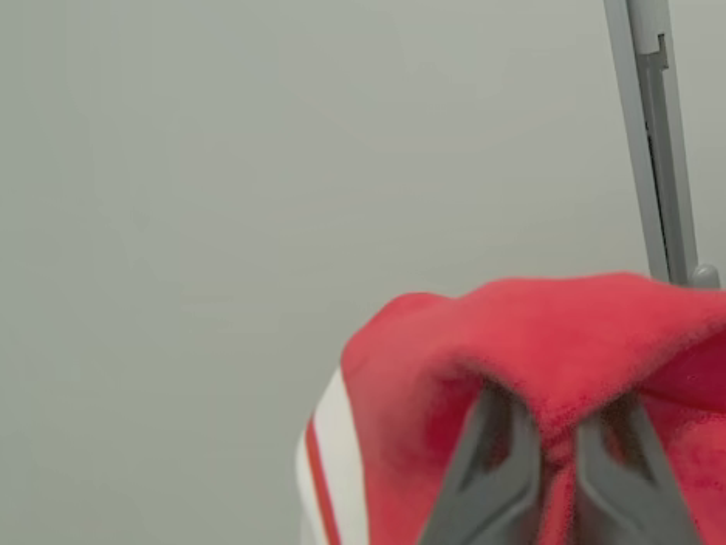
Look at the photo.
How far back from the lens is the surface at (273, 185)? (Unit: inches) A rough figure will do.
24

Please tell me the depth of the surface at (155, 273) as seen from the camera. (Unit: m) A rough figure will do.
0.60

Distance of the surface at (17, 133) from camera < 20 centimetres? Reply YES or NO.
NO.

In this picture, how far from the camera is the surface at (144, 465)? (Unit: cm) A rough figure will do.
62

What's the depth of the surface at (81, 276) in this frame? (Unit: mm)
580

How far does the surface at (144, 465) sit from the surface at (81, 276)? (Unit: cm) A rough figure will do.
15

